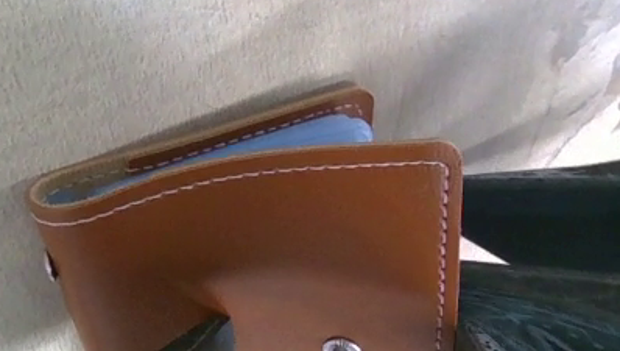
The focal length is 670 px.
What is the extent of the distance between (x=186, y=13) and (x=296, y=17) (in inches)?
0.97

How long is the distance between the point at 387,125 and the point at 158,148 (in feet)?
0.21

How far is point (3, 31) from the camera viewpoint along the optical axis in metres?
0.11

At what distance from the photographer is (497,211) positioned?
173 mm

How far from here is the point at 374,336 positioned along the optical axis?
0.461 ft

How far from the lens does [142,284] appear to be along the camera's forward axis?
133mm

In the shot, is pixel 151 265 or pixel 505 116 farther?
pixel 505 116

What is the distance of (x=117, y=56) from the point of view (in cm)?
12.2

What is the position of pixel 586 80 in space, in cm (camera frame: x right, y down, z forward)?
(9.3, -3.2, 22.0)

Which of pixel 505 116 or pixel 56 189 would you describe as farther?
pixel 505 116

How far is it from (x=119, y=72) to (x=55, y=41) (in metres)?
0.01

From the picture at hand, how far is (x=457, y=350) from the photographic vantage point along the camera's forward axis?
0.14 metres

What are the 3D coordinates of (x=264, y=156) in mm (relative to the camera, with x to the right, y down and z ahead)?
(-8, -3, 124)

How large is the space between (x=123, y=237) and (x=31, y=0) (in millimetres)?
42

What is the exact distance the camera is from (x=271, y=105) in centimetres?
14.8

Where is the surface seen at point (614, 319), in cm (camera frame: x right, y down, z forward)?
(6.0, 2.8, 12.5)

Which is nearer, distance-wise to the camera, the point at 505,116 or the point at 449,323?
the point at 449,323

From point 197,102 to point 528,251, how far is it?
0.319ft

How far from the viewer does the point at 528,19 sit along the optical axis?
0.605 ft

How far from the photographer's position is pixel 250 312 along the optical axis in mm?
141

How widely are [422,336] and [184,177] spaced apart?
5.9 cm
